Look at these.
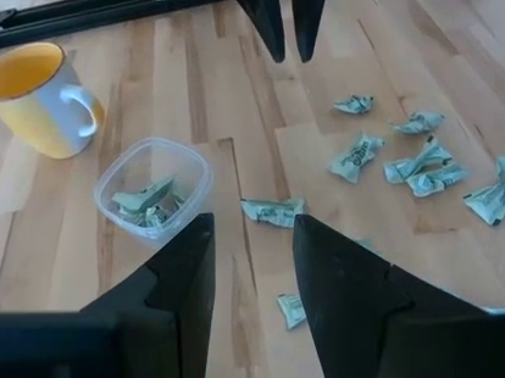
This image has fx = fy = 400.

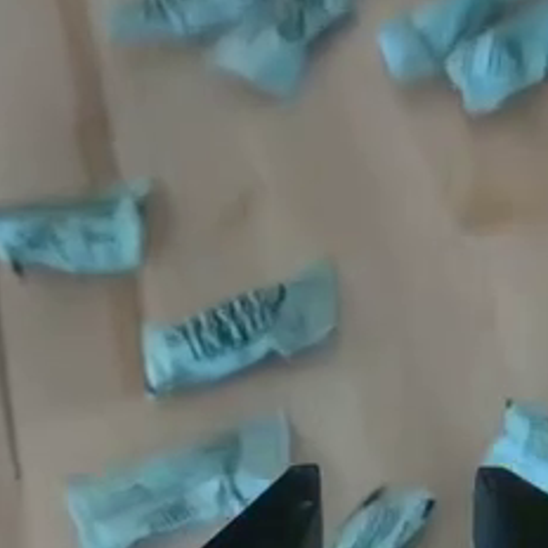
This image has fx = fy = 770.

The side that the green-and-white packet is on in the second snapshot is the left.
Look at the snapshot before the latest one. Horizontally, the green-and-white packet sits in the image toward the right.
